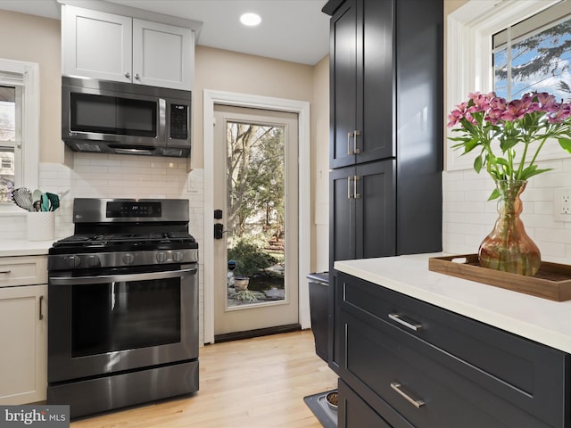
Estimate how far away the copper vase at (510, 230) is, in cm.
102.1
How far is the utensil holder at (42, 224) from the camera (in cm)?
221.9
